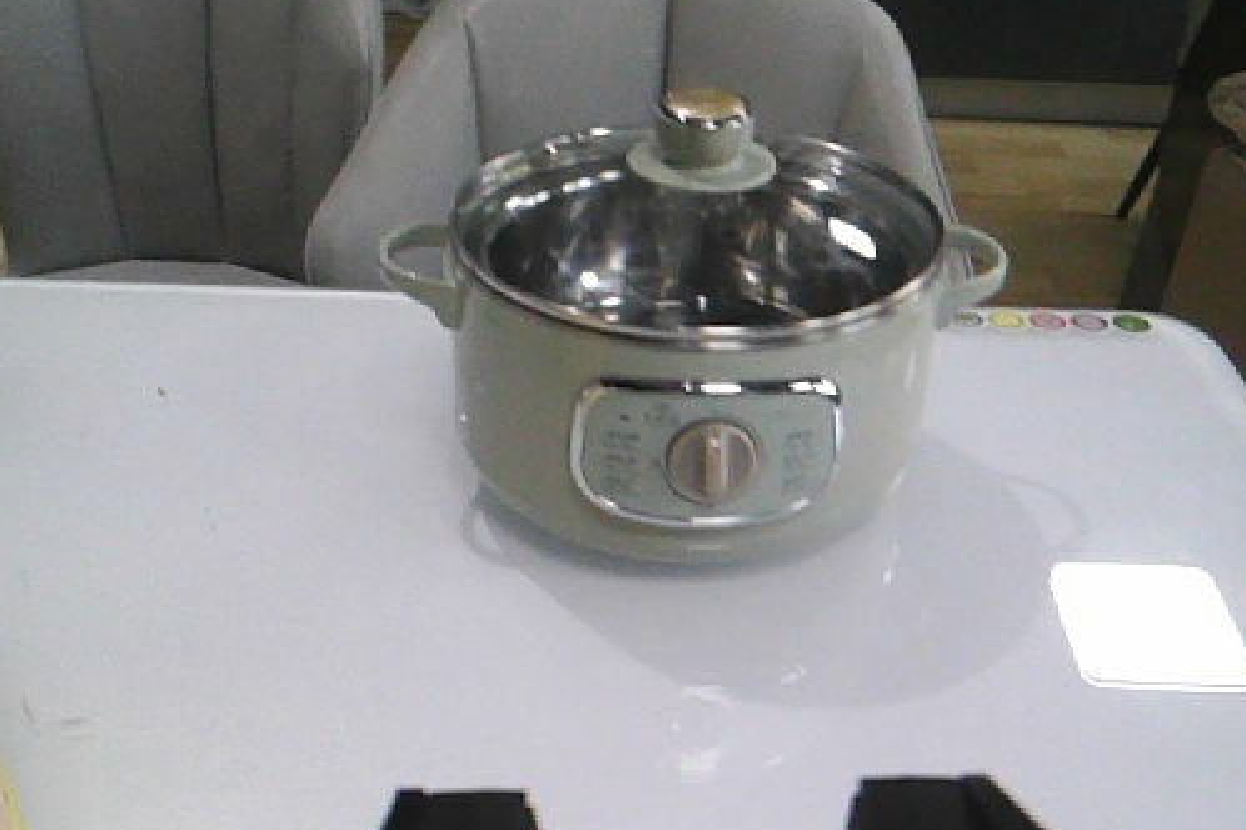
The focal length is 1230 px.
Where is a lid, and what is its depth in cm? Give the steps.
Pixel: (611, 231)
Edge pixels: (454, 216), (939, 216)
Size in pixels = 939 − 454 = 485 px
Physical size ≈ 23.7 cm
Distance from the camera = focal length × physical size / size in pixels = 1230 × 23.7 / 485 = 60.1 cm
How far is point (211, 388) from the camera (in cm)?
72.8
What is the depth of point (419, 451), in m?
0.686
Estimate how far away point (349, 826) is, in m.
0.484
